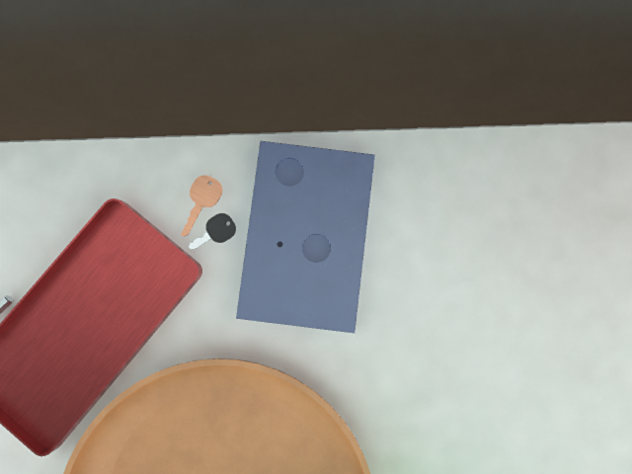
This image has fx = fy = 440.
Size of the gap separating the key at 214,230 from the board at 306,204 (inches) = 0.5 in
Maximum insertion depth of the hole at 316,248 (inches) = 0.2 in
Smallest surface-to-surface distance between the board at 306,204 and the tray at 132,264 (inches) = 1.4 in
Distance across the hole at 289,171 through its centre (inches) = 1.0 in
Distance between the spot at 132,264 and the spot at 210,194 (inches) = 3.6 in
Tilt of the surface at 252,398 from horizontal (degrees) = 0 deg
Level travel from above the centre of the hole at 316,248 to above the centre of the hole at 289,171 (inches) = 2.7 in
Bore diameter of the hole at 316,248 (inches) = 1.0 in
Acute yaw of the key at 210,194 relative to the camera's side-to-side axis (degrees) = 63 deg
